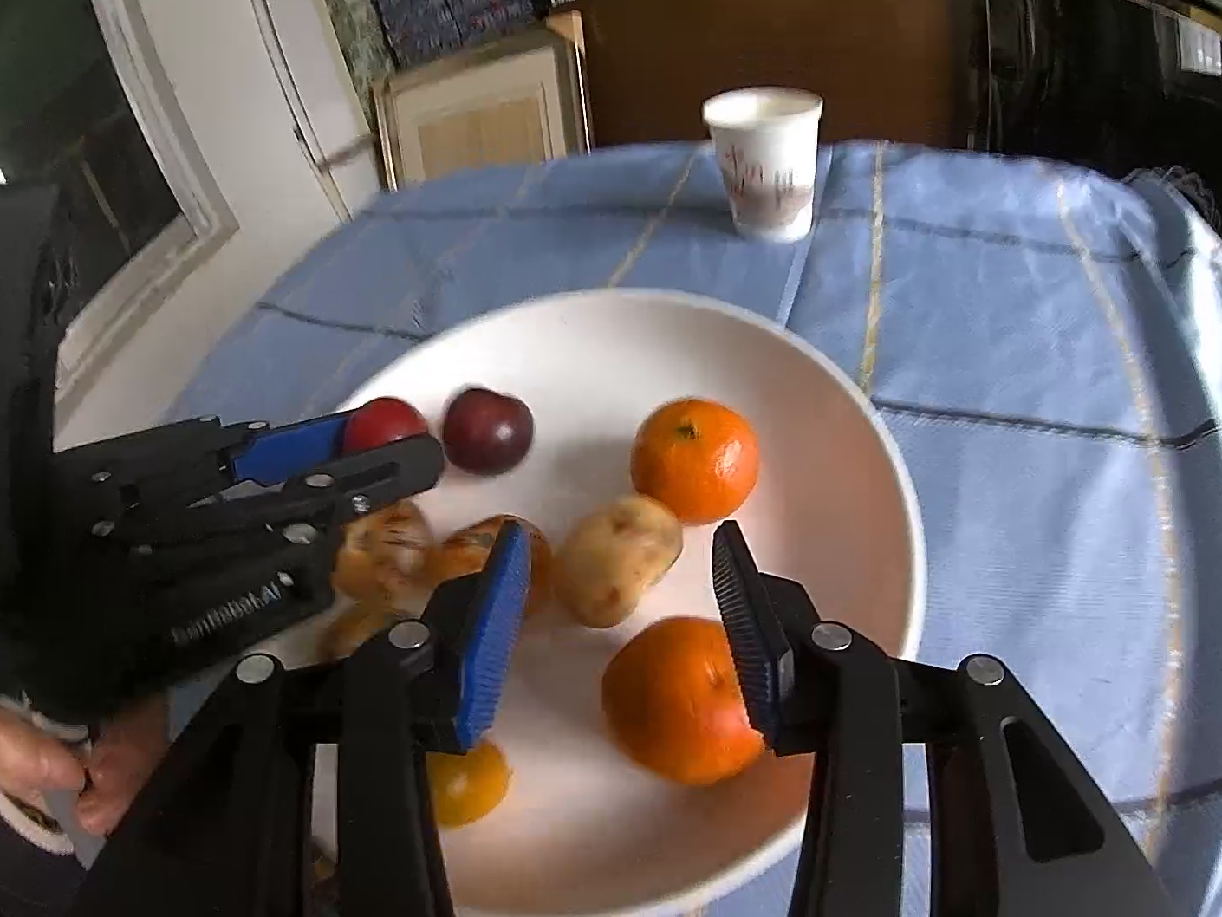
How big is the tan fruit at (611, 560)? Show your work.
True span ≈ 4.4 cm
Opposite edges: (563, 609), (665, 507)
Span in the image = sqrt((665 - 563)^2 + (609 - 507)^2) = 144 px
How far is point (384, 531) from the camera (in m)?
0.18
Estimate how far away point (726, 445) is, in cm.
17.0
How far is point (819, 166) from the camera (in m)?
0.36
